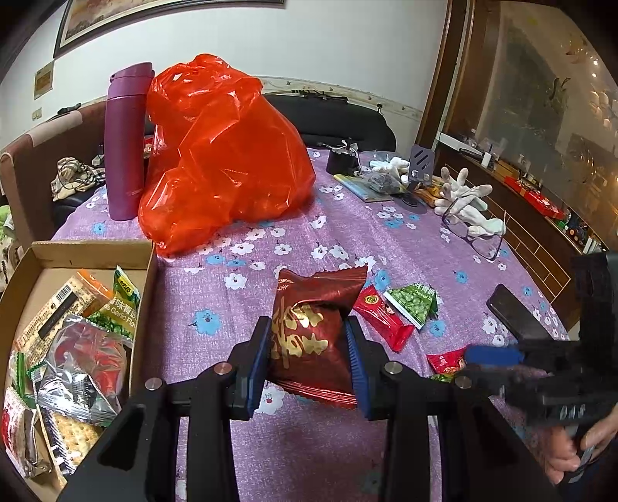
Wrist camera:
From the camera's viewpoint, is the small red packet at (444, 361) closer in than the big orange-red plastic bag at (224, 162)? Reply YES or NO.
YES
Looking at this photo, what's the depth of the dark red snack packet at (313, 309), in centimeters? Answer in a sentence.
In camera coordinates, the dark red snack packet at (313, 309) has a depth of 10.2 cm.
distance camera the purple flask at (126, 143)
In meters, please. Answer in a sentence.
The range from the camera to the purple flask at (126, 143) is 0.215 m.
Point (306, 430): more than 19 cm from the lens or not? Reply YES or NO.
NO
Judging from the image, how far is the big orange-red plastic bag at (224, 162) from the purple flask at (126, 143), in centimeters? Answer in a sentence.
Measured in 3D, the distance from the big orange-red plastic bag at (224, 162) to the purple flask at (126, 143) is 15.8 cm.
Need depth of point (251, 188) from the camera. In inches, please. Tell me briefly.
Point (251, 188) is at a depth of 10.6 in.
